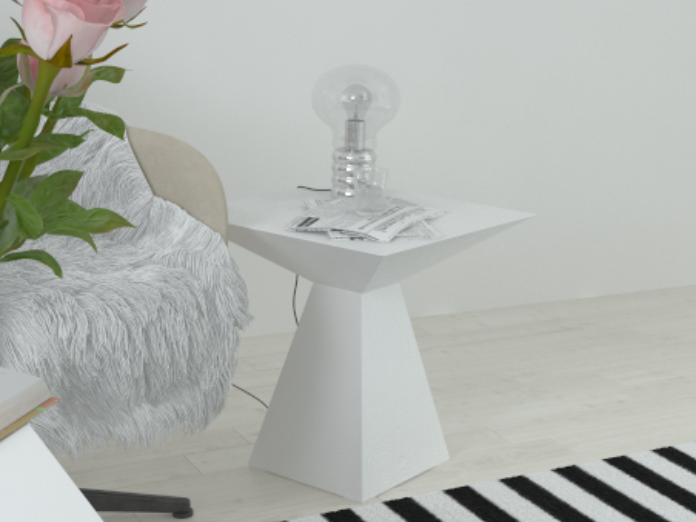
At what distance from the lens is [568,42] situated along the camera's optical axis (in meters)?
3.90

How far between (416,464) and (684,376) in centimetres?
97

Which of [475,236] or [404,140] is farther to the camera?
[404,140]

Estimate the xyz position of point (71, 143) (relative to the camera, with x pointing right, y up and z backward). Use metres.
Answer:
(-0.17, 0.07, -0.87)

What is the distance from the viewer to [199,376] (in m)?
2.37

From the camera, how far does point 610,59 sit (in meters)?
3.98

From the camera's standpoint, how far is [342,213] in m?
2.60

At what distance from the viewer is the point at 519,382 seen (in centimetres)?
333

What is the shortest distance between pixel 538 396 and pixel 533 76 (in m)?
1.07

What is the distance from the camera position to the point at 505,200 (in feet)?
12.9

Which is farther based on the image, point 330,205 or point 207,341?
point 330,205

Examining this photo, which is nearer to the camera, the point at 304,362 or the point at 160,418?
the point at 160,418

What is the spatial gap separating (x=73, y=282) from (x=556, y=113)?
2.06 metres

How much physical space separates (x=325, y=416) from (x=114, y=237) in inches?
21.1

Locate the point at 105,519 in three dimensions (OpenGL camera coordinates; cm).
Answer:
(-43, -46, -254)

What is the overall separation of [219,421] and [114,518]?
1.72ft

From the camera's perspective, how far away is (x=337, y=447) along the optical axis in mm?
2658

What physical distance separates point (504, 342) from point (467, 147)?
0.57 metres

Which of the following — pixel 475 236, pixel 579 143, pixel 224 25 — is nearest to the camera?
pixel 475 236

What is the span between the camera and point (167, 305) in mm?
2285

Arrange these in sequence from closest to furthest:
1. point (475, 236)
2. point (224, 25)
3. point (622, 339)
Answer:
1. point (475, 236)
2. point (224, 25)
3. point (622, 339)

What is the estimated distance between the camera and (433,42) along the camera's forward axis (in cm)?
370

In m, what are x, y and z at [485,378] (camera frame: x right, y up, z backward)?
(0.34, -0.29, -3.36)
